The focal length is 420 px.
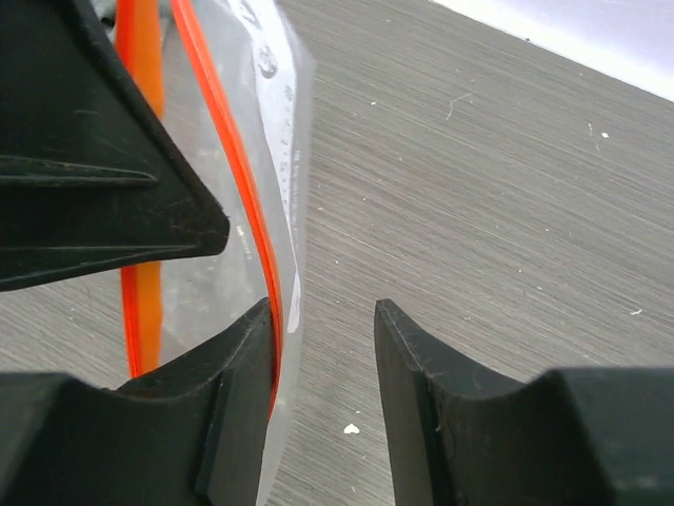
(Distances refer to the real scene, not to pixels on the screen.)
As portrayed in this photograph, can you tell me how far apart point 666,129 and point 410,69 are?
301mm

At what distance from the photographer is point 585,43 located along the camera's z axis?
1.677 ft

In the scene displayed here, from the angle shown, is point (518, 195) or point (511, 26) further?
point (511, 26)

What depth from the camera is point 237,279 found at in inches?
13.09

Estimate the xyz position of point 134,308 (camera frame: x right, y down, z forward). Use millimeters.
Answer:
(-64, 16, 134)

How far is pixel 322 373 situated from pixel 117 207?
226 mm

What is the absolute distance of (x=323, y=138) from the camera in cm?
40.8

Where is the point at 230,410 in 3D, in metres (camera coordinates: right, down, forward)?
(-0.019, 0.028, 0.075)

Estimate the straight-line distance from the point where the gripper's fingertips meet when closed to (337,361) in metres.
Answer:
0.17

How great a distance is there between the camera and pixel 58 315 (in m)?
0.30

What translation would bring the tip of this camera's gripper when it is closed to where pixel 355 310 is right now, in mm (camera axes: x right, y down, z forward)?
(21, 24, 182)

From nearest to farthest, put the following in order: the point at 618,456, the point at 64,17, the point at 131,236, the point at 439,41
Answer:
the point at 618,456 → the point at 64,17 → the point at 131,236 → the point at 439,41

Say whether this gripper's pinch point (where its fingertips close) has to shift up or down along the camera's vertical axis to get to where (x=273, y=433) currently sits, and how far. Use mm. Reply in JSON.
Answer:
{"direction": "down", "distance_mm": 104}

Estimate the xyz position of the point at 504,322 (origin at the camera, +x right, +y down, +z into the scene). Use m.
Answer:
(0.143, 0.053, 0.340)

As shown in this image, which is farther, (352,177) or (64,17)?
(352,177)

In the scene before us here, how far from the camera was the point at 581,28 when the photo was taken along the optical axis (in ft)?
1.65

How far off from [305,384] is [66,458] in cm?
27.6

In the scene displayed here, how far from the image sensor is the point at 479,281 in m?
0.35

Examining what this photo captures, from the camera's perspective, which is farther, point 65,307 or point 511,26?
point 511,26

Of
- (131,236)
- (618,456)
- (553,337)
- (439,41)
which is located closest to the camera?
(618,456)

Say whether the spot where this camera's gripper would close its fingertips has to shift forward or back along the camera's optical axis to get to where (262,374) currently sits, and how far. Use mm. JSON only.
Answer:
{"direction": "back", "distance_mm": 40}

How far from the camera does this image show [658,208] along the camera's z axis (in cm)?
41.4

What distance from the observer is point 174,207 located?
0.400ft

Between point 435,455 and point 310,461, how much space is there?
0.25 meters

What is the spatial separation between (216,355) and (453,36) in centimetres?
53.4

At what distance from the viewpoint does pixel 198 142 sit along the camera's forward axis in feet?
1.28

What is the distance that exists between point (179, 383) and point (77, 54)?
0.07 meters
